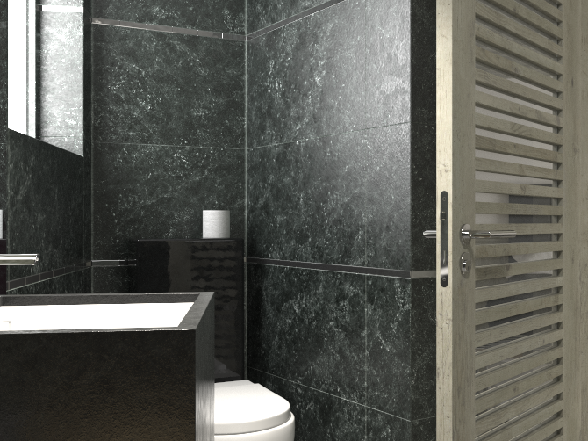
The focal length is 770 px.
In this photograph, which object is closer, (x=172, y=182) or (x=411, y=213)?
(x=411, y=213)

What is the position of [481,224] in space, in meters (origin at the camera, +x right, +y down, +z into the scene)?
(0.56, 0.01, 2.23)

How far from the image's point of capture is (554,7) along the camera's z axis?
2688mm

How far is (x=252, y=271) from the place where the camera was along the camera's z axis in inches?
154

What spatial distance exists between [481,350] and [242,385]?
144 cm

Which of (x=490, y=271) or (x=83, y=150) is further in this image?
(x=83, y=150)

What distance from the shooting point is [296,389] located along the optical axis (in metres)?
3.52

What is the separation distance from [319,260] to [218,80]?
3.75 feet

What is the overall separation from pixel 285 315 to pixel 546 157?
1.50 metres

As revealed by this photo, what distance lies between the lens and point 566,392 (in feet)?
9.13

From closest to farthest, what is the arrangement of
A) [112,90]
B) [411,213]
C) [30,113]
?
[411,213] < [30,113] < [112,90]

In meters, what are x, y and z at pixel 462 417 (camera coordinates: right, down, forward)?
(0.48, 0.56, 2.15)

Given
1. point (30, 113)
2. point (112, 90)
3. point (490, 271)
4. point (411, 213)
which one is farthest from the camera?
point (112, 90)

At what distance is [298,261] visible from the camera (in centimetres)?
350

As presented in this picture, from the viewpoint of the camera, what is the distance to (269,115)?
3.74 metres

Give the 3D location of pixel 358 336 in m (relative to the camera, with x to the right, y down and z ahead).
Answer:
(0.26, 0.47, 3.09)

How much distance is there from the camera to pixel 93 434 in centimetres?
151

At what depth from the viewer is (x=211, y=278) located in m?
3.65

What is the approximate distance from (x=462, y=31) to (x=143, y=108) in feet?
6.63

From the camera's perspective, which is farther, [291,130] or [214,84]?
[214,84]

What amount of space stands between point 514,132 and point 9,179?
62.2 inches

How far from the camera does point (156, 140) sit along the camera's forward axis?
380 cm

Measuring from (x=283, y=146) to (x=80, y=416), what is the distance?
7.41 feet
